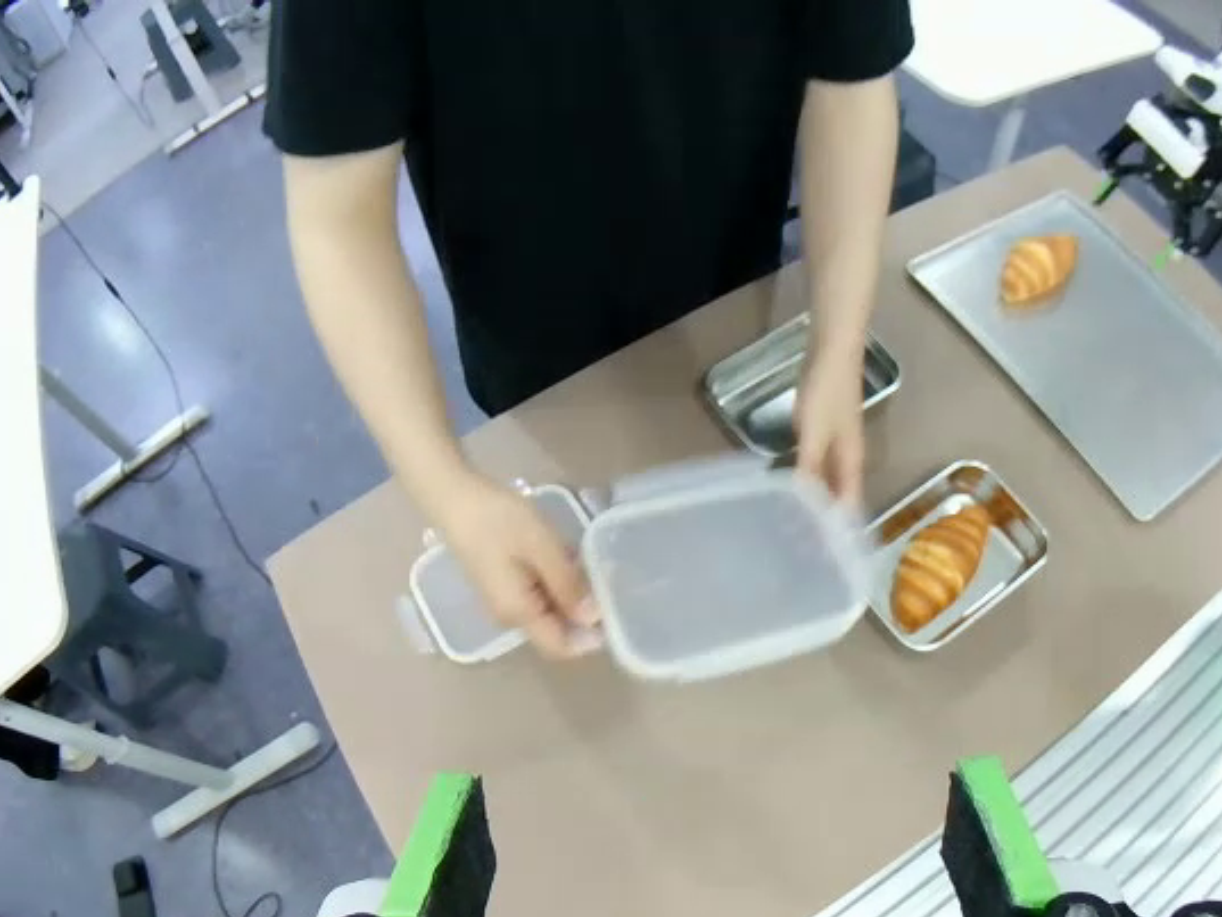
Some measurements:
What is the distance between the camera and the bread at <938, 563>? Looking through the camera, the bread at <938, 563> is about 74.1 cm away.
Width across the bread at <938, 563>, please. For the bread at <938, 563>, the width is 6.6 cm.
